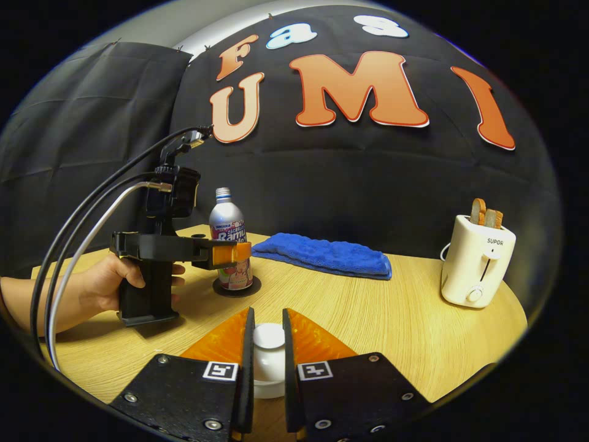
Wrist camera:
### Pick the nearer of the spot at (127, 157) and the spot at (134, 301).
The spot at (134, 301).

### Could you figure out which of the spot at (380, 263) and the spot at (364, 240) is farther away?
The spot at (364, 240).

### What is the direct line distance between the spot at (279, 150) and the spot at (134, 301)?
0.533 metres.

### What's farther from the viewpoint: the spot at (279, 150) or the spot at (198, 234)?
The spot at (198, 234).

### the depth at the spot at (240, 90)?
0.557 metres.

### Tell me the distance between the spot at (127, 157) and the spot at (380, 263).
1.120 metres.

